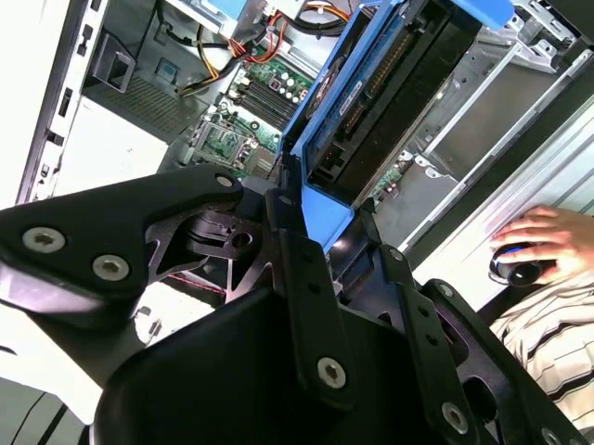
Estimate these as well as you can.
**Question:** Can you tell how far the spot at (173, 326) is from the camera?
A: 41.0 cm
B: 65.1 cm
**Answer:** B

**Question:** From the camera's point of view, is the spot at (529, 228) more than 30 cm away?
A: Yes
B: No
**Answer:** A

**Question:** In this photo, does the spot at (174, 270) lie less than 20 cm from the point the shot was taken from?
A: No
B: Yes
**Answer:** B

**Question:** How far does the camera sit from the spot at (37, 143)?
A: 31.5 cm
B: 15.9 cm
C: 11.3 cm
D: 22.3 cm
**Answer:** A

